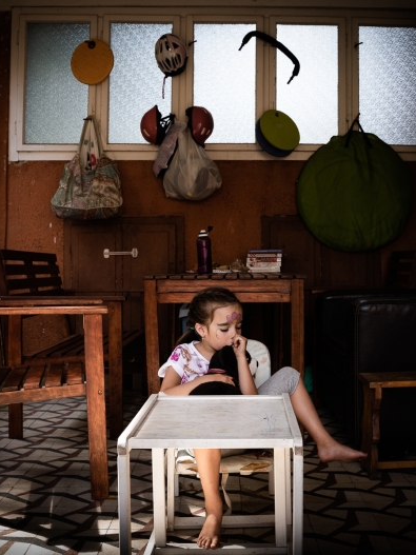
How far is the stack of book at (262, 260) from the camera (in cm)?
339.1
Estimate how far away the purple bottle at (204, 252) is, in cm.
321.9
